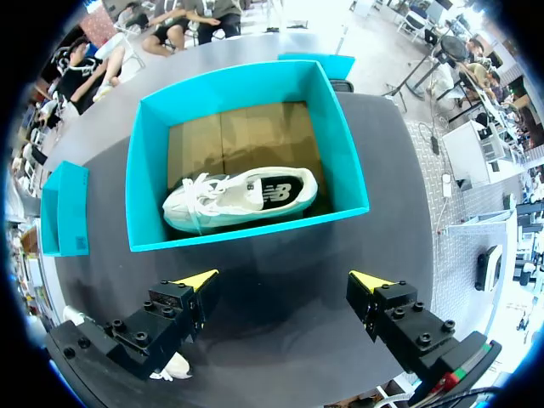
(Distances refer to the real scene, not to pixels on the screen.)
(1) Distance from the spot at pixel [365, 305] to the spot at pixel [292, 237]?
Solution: 284 millimeters.
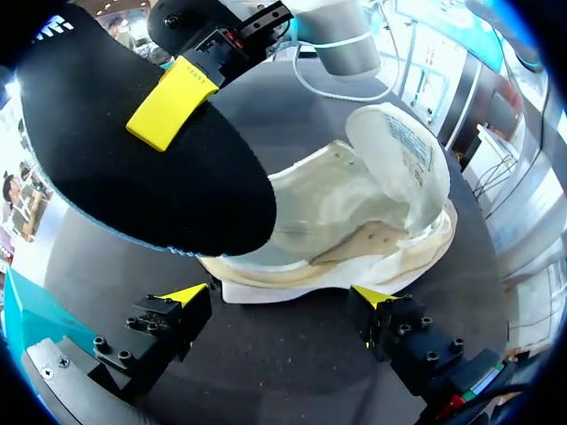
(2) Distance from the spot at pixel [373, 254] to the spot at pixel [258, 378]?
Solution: 157 millimeters.
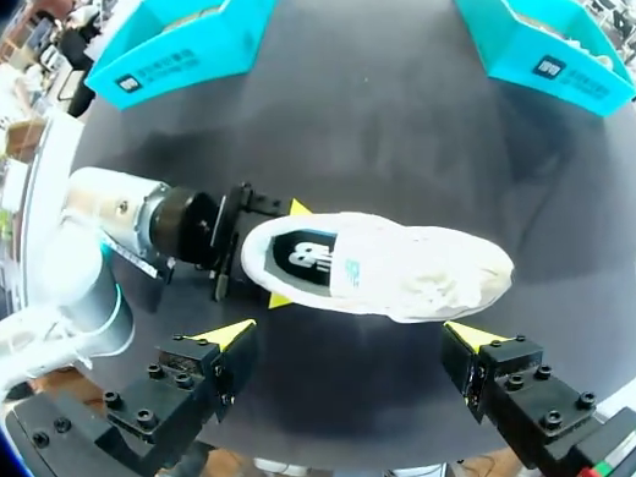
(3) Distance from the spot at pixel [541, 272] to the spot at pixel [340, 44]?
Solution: 485 millimeters.
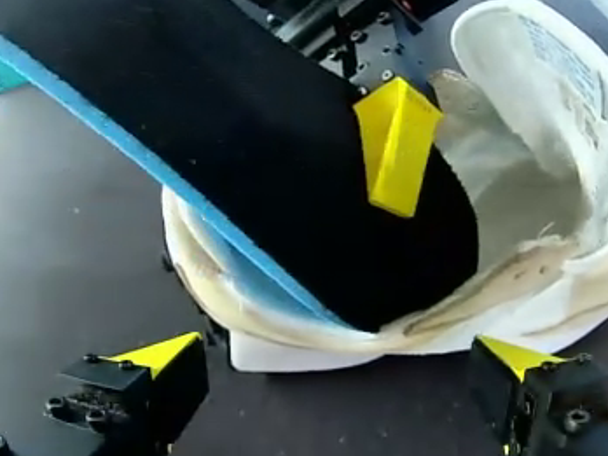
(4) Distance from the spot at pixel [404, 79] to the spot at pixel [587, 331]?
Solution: 167 millimeters.
